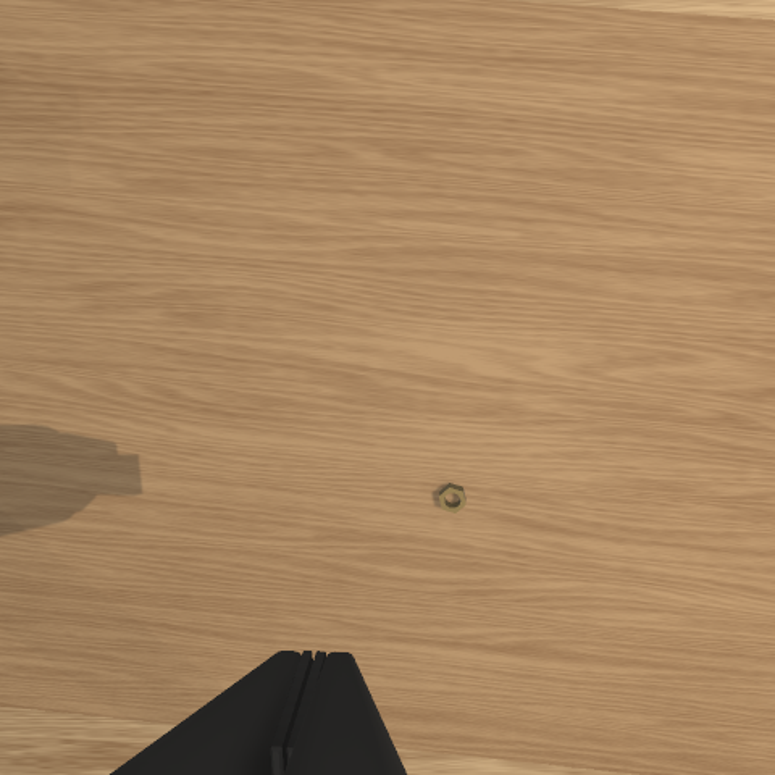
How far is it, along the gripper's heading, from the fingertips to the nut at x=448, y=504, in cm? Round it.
21
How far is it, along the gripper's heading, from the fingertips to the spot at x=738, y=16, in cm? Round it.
21
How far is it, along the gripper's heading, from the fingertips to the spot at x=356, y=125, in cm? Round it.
22
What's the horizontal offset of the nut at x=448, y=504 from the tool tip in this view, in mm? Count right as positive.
26
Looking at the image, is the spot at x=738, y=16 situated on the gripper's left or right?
right
